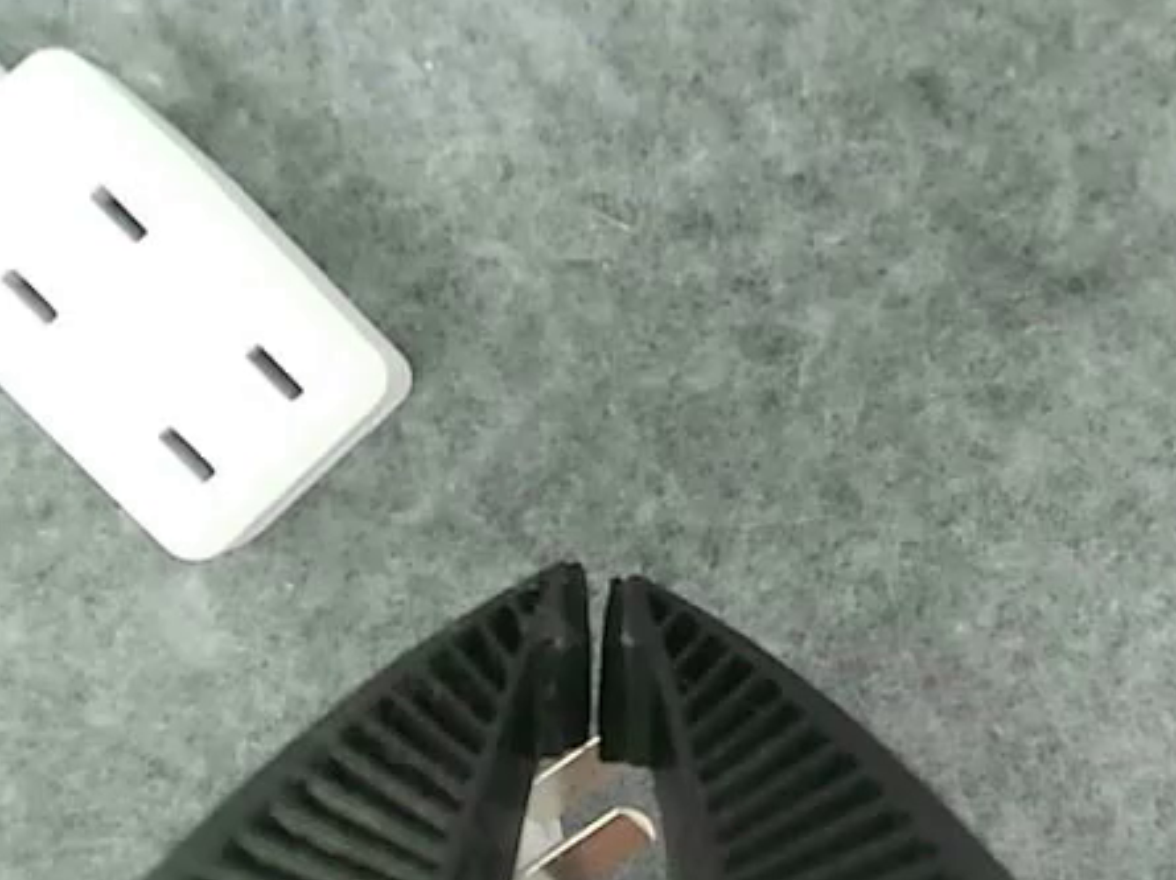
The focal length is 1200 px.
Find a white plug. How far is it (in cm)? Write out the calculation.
Pixel: (104, 270)
Endpoints: (8, 394), (227, 175)
Apparent span = √((227 − 8)² + (394 − 175)²) = 310 px
Actual span ≈ 3.1 cm
Depth = focal length × actual span / apparent span = 1200 × 3.1 / 310 = 12.0 cm
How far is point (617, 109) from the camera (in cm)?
14.4
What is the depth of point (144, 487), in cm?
12.4
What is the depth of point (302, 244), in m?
0.14
